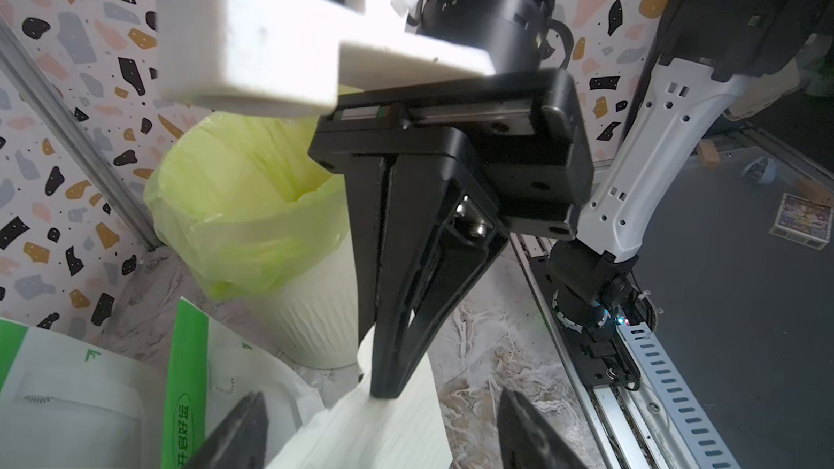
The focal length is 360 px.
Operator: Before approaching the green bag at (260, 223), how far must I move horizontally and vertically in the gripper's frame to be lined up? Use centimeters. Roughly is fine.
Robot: Left 10 cm, down 6 cm.
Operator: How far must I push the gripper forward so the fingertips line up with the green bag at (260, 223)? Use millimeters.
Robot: 200 mm.
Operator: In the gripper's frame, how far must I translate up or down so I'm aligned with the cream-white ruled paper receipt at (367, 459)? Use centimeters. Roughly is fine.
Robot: Down 4 cm.
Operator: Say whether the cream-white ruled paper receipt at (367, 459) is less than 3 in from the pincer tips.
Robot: Yep.
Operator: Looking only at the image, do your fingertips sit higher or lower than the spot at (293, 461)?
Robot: Higher.
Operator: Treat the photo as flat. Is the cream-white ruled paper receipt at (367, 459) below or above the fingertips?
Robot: Below.
